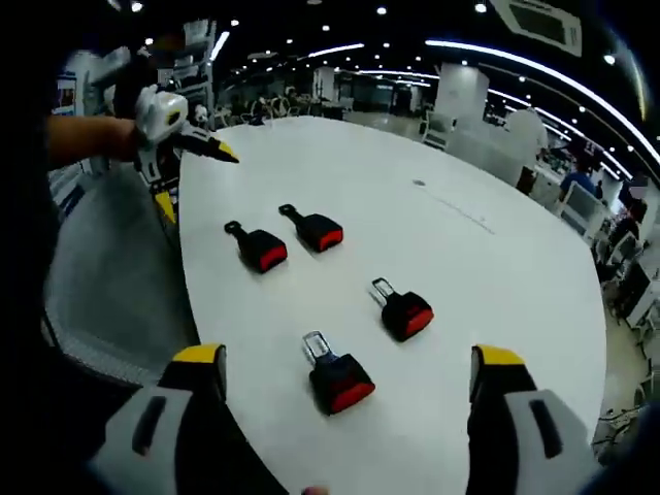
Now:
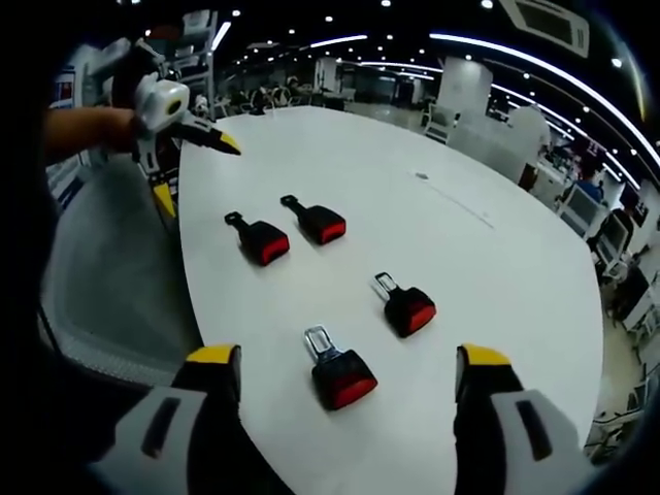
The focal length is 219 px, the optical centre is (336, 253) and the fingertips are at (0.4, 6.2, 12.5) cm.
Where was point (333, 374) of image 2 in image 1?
[330, 378]
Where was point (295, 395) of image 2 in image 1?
[292, 399]
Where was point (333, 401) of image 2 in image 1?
[331, 405]
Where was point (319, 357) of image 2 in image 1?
[316, 361]
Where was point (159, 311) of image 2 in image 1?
[160, 317]
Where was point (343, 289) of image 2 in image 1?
[341, 295]
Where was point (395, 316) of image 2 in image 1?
[392, 320]
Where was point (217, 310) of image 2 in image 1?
[215, 317]
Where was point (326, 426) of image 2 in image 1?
[324, 430]
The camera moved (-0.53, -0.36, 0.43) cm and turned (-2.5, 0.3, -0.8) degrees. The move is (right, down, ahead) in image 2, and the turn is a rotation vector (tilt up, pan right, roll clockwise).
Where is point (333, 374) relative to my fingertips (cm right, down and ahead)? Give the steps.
Same point in image 1: (330, 378)
Lens distortion: too large to triangulate
Depth ≈ 17.4 cm
Right of the camera ≈ -0.3 cm
Down from the camera ≈ 10.8 cm
Offset = (right, down, depth) − fingertips = (-0.3, 10.8, 17.4) − (0.4, 6.2, 12.5) = (-0.7, 4.6, 4.9) cm
Is that point where the fingertips would close? no
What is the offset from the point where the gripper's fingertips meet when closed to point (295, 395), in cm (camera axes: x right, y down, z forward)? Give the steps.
Same point in image 1: (292, 399)
Lens distortion: too large to triangulate
Depth ≈ 17.4 cm
Right of the camera ≈ -3.9 cm
Down from the camera ≈ 13.5 cm
Offset = (right, down, depth) − fingertips = (-3.9, 13.5, 17.4) − (0.4, 6.2, 12.5) = (-4.3, 7.3, 4.9) cm
Is that point where the fingertips would close? no
